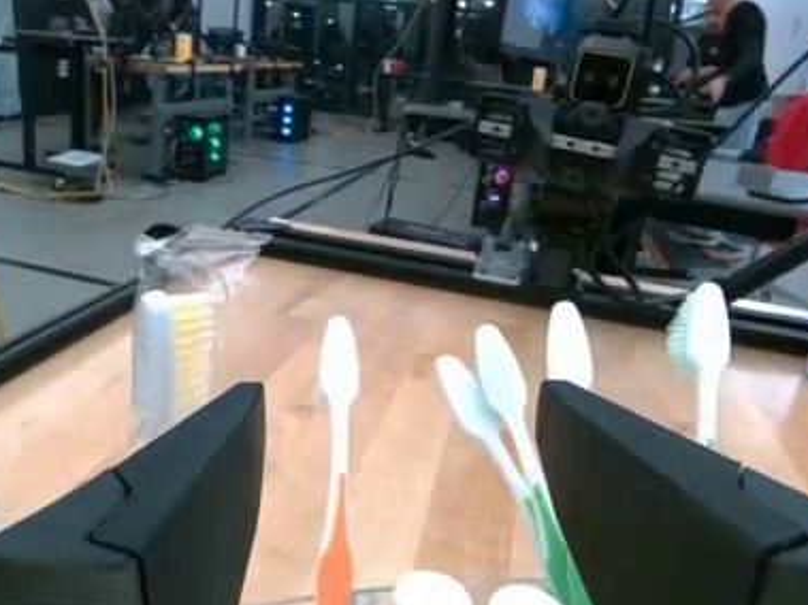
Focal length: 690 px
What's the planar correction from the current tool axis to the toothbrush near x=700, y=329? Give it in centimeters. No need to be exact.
Right by 11 cm, then down by 4 cm.
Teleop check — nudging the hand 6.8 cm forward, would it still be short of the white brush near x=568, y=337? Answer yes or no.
Yes.
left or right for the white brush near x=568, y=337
Right.
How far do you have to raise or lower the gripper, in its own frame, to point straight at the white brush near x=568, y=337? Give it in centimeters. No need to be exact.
Down by 4 cm.
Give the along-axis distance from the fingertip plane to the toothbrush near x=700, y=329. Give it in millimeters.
116 mm.
